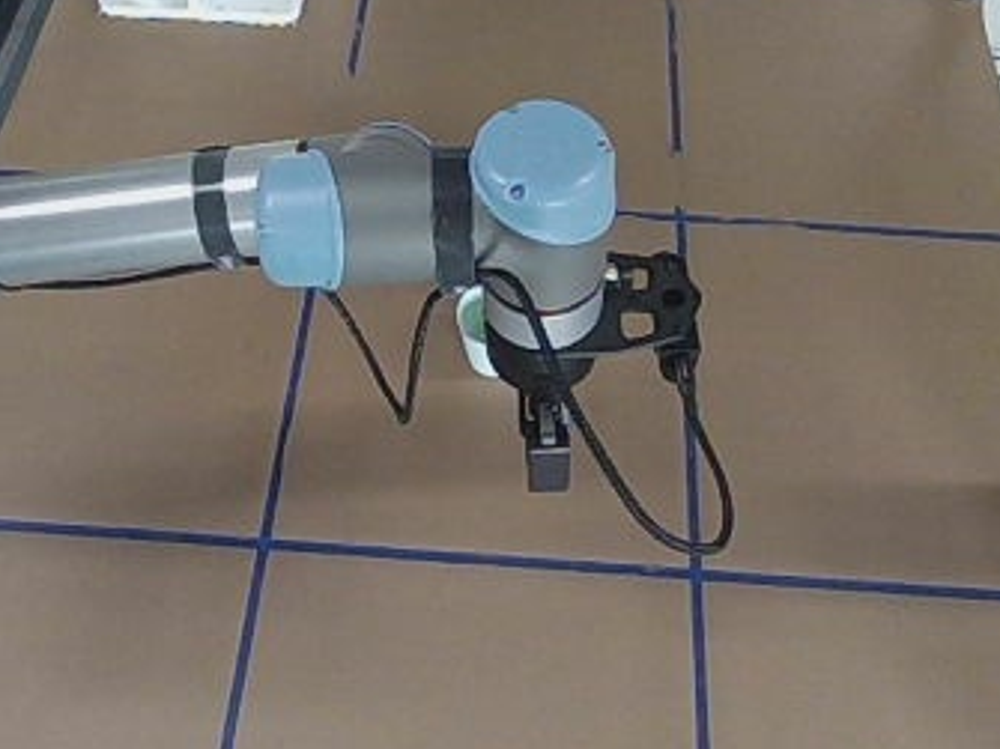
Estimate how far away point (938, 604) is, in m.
0.990
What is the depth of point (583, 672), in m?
0.957
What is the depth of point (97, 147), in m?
1.295
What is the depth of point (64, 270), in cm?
72.9
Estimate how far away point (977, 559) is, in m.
1.013
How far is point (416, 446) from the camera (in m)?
1.079
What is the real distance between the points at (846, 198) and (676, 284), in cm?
63.4
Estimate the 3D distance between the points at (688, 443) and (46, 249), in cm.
63.8
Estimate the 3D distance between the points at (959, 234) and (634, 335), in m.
0.702
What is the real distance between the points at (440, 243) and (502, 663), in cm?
52.8
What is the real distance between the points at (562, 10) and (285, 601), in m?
0.808
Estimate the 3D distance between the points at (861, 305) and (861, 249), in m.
0.074
